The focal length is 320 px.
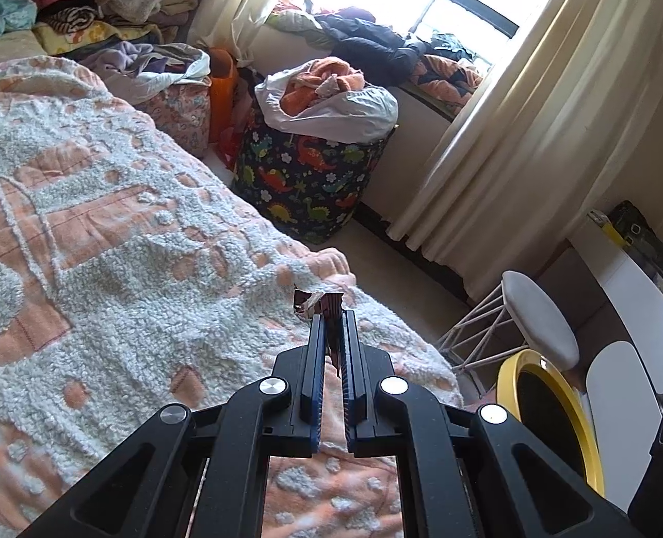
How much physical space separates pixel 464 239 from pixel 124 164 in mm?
1284

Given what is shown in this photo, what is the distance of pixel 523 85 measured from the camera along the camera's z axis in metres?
0.859

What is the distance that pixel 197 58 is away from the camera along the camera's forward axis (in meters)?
0.995

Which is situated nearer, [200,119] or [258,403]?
[258,403]

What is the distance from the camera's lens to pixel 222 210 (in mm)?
282

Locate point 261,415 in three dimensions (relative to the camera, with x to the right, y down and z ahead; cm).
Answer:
(-1.6, 3.5, 6.9)

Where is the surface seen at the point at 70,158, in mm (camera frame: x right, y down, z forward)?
(-250, -101, 214)

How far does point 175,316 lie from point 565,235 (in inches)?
55.60

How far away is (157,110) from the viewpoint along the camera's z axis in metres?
0.907

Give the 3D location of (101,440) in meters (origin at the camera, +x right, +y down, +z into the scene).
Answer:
(-0.116, 0.090, 0.113)

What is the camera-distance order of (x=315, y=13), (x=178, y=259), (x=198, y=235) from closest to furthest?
(x=178, y=259) < (x=198, y=235) < (x=315, y=13)

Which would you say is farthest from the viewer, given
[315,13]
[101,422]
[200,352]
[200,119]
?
[315,13]

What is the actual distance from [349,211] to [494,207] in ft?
1.974

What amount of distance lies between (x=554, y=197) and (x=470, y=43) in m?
1.235

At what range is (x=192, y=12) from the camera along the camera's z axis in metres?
1.080

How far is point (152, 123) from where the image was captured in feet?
1.127

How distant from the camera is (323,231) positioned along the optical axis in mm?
1205

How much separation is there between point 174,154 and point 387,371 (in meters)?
0.330

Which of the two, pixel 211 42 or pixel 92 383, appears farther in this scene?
pixel 211 42

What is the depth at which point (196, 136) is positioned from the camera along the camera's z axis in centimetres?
114.8

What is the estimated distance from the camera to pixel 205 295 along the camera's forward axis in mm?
215

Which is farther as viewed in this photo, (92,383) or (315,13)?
(315,13)

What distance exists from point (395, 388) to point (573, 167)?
128.6cm
